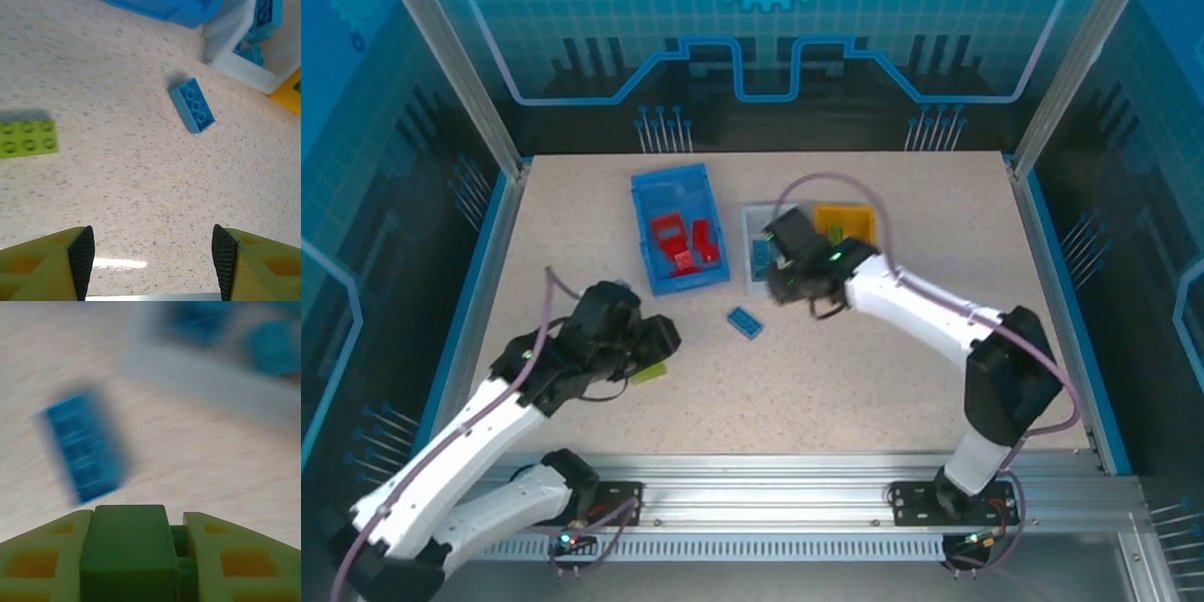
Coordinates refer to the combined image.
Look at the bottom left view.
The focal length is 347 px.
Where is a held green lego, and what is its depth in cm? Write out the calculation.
Location: (124, 558)
Edge pixels: (81, 557), (178, 557)
Apparent size = 178 - 81 = 97 px
Real size ≈ 1.8 cm
Distance = focal length × real size / apparent size = 347 × 1.8 / 97 = 6.4 cm
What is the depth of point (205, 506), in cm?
22.2
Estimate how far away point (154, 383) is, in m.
0.235
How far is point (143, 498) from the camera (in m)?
0.226
